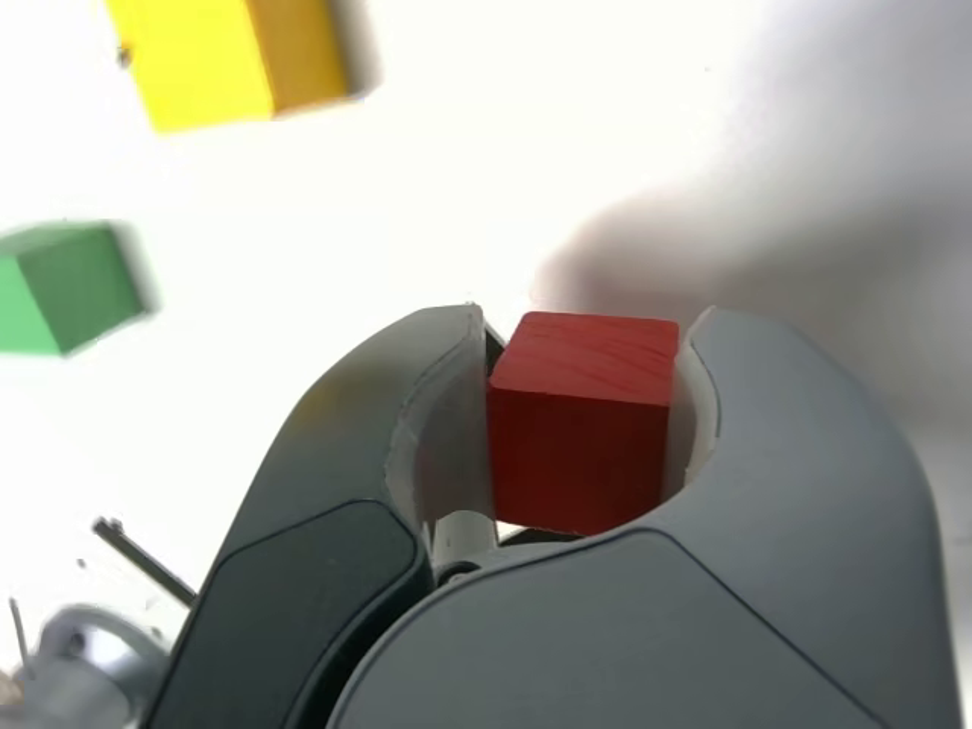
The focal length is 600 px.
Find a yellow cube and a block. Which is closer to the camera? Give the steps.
Yellow cube: pixel (214, 61), depth ≈ 14.5 cm
Block: pixel (69, 292), depth ≈ 21.7 cm
Comparison: 14.5 < 21.7
Answer: yellow cube
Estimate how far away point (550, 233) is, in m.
0.19
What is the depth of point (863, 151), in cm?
15.2
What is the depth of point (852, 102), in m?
0.15
